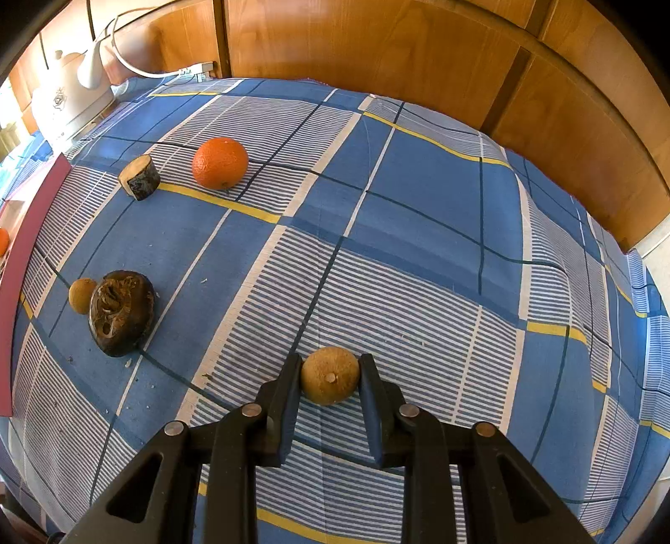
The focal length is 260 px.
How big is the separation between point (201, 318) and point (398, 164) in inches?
6.98

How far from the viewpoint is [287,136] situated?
0.196 metres

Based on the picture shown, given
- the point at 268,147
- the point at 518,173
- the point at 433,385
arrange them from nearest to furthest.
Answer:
the point at 433,385 < the point at 268,147 < the point at 518,173

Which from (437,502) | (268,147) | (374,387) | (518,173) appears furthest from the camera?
(518,173)

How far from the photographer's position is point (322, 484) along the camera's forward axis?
8.9 centimetres

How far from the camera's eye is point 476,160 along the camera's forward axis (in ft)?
0.681

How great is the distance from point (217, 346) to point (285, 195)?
0.103 m

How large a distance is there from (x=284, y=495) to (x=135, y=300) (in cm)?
12.1

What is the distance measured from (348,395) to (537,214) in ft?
0.686

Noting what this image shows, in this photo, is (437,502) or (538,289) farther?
(538,289)

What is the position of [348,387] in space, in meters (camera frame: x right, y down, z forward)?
(0.006, 0.049, 0.102)

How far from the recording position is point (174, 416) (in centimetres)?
9.5

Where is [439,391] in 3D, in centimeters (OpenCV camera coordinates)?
(5.5, 6.1, 11.7)

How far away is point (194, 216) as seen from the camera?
0.497 ft

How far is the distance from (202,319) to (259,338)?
1.31 inches

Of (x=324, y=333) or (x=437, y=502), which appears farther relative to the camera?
(x=324, y=333)

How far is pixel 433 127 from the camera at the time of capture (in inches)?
9.08

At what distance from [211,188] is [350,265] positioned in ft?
0.352

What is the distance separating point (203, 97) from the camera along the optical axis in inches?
9.19

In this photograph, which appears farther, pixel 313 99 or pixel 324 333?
pixel 313 99

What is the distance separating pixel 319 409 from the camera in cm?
10.8

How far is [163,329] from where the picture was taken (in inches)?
4.55

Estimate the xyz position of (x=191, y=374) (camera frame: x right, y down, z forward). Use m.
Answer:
(-0.072, 0.050, 0.107)
